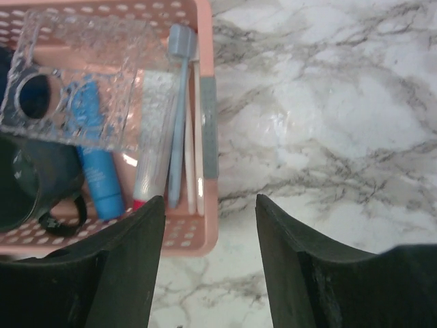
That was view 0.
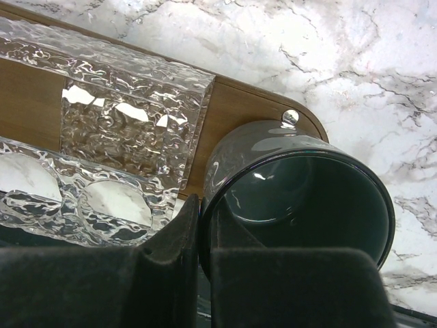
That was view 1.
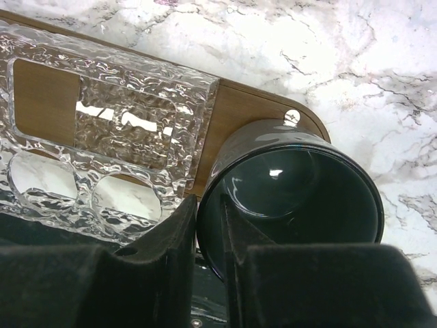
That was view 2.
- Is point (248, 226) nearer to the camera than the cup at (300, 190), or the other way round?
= point (248, 226)
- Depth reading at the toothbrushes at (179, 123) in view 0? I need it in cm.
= 27.8
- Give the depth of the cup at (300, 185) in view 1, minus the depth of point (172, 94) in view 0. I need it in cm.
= -8.3
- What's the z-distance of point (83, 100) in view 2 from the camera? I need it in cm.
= 20.0
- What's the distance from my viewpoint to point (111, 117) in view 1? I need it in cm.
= 19.2
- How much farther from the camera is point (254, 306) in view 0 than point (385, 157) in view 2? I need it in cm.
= 8.1
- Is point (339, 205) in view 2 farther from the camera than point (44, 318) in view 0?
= Yes
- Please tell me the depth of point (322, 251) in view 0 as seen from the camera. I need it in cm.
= 7.1
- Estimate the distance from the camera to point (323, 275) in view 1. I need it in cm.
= 3.1
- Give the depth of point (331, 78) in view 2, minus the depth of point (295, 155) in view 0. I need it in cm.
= -7.5
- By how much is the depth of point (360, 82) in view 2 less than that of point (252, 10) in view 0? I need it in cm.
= 6.1
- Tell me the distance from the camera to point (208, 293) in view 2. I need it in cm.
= 29.5
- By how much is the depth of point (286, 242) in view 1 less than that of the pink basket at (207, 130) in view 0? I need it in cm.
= 2.7
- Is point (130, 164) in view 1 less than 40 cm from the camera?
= Yes
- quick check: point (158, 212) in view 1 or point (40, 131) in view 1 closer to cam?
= point (158, 212) in view 1
